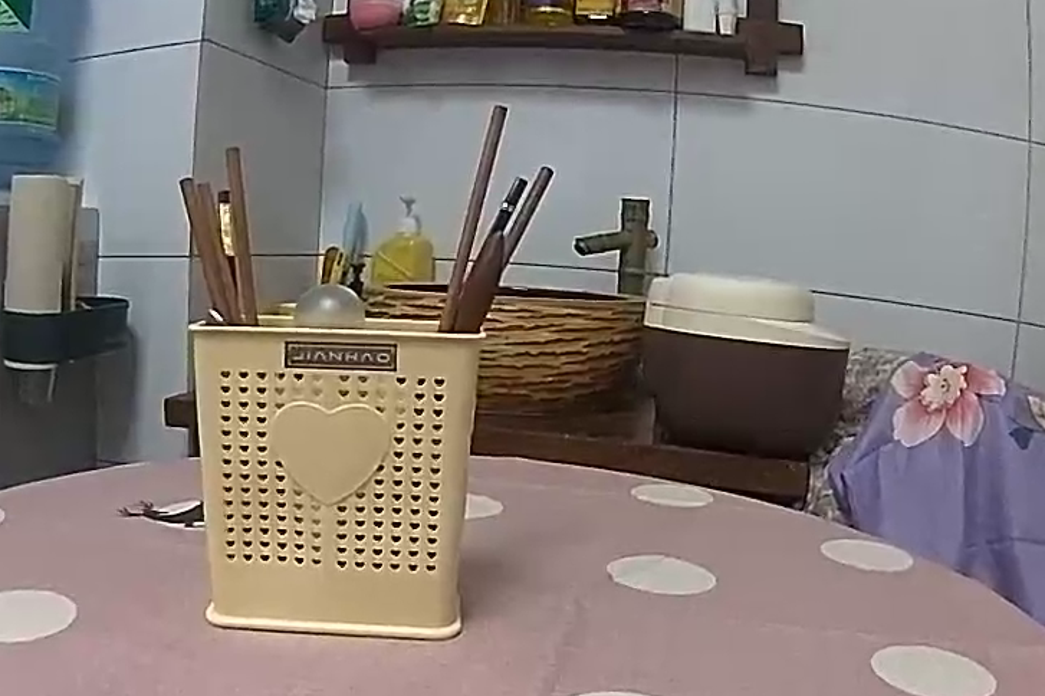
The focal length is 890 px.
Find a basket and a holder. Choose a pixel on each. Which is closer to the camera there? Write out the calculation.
Basket: pixel (532, 348), depth: about 100.6 cm
Holder: pixel (334, 485), depth: about 42.4 cm
Depths: 42.4 < 100.6
Answer: holder
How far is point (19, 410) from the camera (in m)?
1.042
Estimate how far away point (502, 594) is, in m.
0.509
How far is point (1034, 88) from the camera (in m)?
1.100
